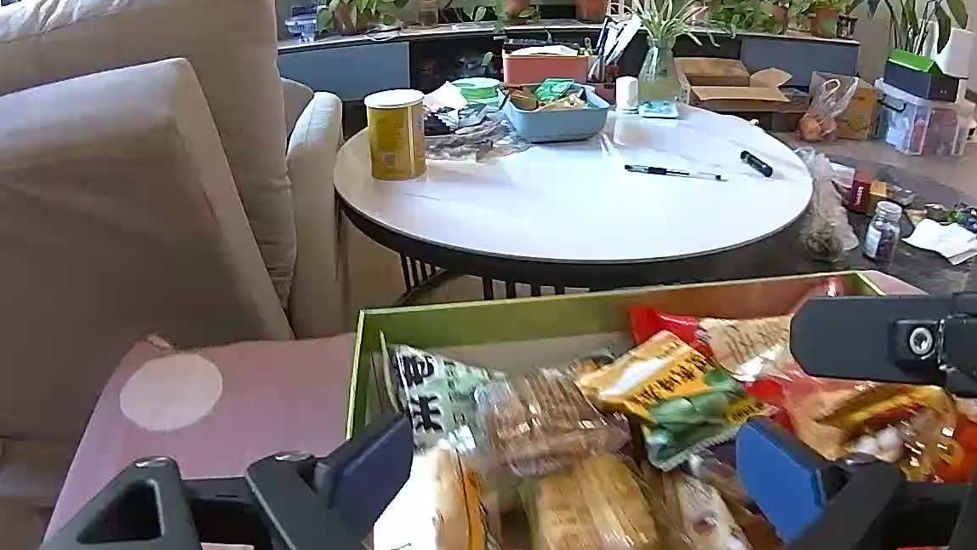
Input: Shifting my gaze from the yellow canister at (393,111) to the black pen at (635,168) in this shot, do my eyes move right or left?
Output: Right
Input: If a spotlight sweeping sideways lit the black pen at (635,168) first and then the yellow canister at (393,111), which way was it moving, left or right?
Output: Left
